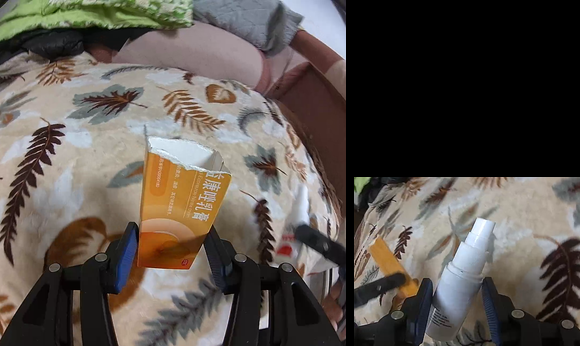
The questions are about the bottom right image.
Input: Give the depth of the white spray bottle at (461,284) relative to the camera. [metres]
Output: about 0.109 m
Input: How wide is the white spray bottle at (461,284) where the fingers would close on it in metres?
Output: about 0.029 m
